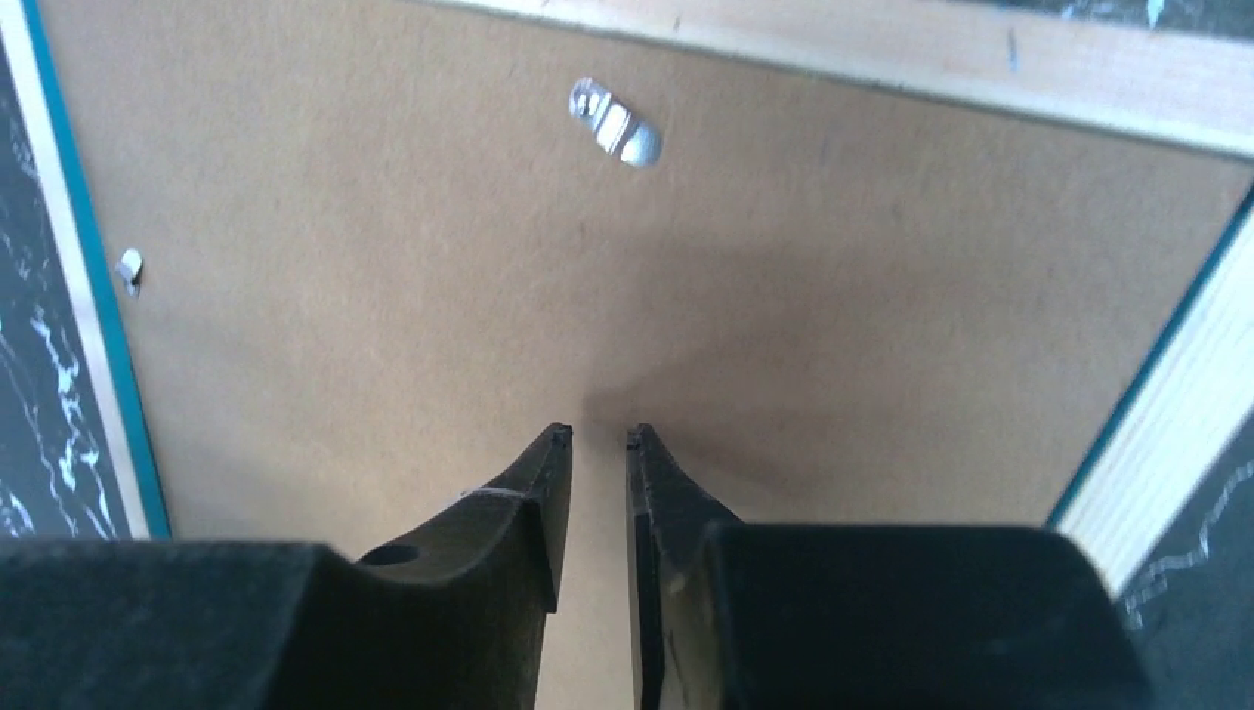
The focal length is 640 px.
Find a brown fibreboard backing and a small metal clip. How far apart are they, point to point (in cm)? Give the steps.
Brown fibreboard backing: at (864, 295), depth: about 13.2 cm
Small metal clip: at (629, 139), depth: about 14.0 cm
Gap in the image plane: about 6.0 cm
Depth gap = 14.0 - 13.2 = 0.8 cm
Total distance = sqrt(gap in the image plane^2 + depth gap^2) = sqrt(6.0^2 + 0.8^2) = 6.1 cm
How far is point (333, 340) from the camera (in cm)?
20.1
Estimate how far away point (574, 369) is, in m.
0.162
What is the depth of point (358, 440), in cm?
20.9
